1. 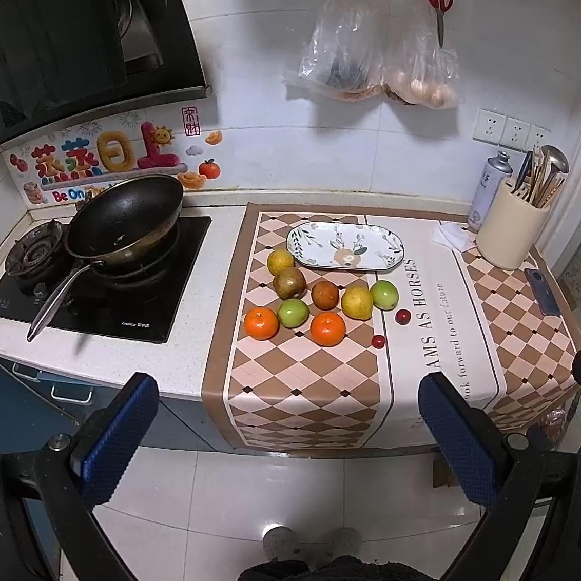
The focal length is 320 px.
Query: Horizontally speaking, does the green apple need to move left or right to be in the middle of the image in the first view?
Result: Left
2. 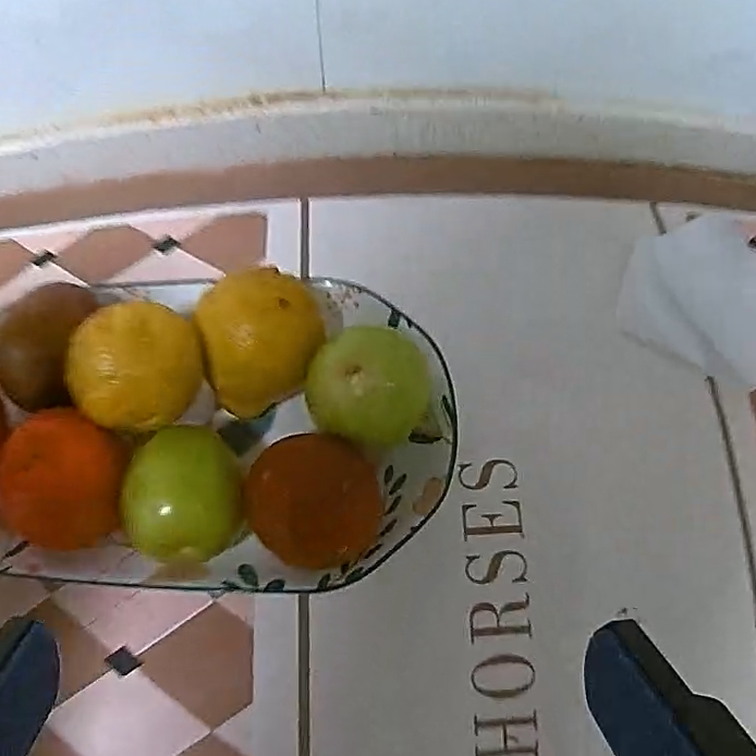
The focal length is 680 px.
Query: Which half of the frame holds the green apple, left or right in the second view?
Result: Left
